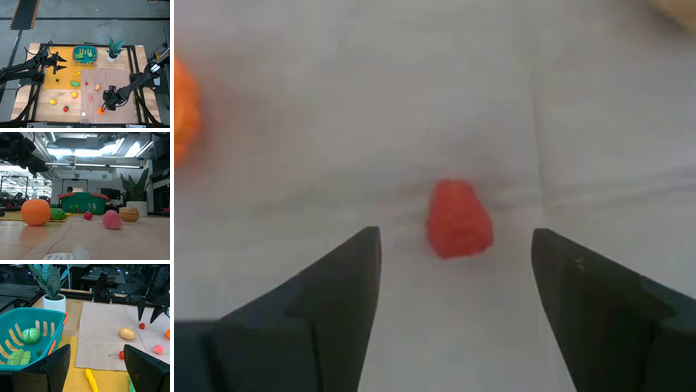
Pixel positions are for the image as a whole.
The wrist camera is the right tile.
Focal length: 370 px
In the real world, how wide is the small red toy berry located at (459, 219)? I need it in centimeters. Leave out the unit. 2.2
